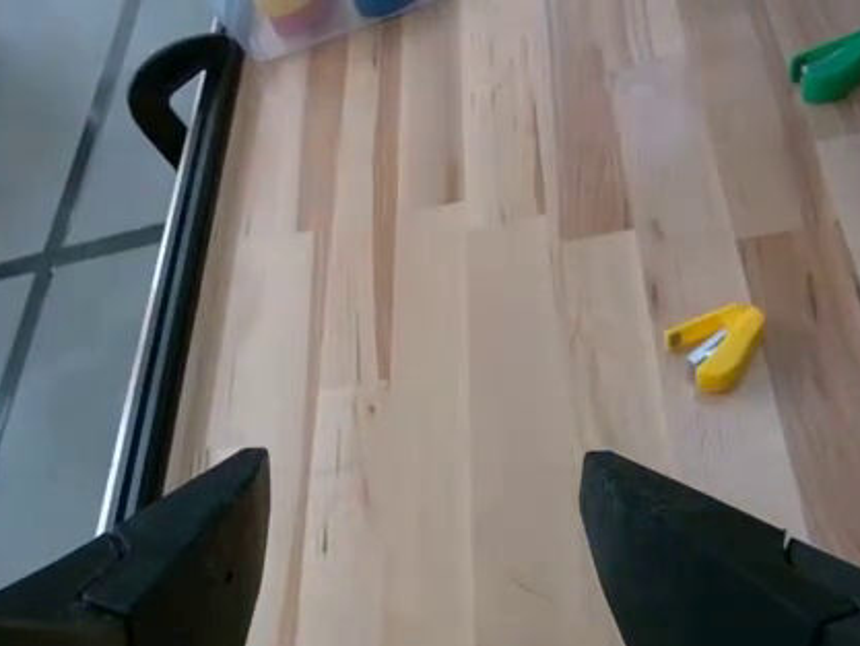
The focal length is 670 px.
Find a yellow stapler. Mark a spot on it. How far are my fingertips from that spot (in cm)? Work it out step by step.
Where the fingertips would meet: at (437, 494), depth ≈ 11.0 cm
Yellow stapler: at (726, 329), depth ≈ 29.3 cm
Forward = object depth − fingertip depth = 29.3 − 11.0 = 18.3 cm
Right of the fingertips ≈ 14.4 cm
Down from the fingertips ≈ -4.1 cm
Straight-line distance = √(forward² + right² + down²) = √(18.3² + 14.4² + (-4.1)²) = 23.6 cm
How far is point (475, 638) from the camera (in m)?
0.29
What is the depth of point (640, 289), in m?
0.33
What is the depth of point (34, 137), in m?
2.43
